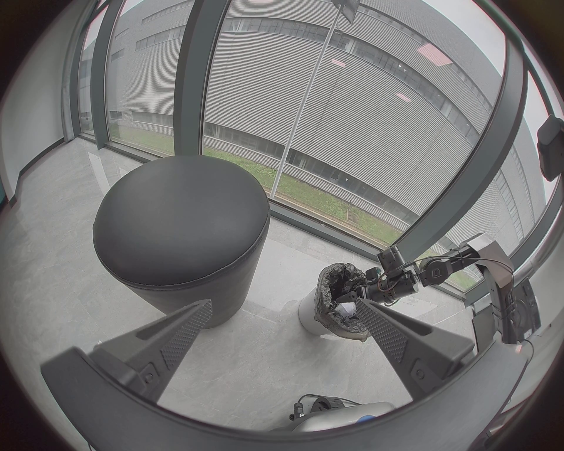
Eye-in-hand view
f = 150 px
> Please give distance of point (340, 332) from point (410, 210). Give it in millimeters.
765mm.
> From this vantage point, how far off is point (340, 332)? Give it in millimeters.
370mm.
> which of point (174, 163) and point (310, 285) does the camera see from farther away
Point (310, 285).
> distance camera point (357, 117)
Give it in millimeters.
528mm.
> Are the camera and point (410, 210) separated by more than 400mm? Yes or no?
Yes.
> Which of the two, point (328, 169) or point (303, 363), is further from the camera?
Point (328, 169).
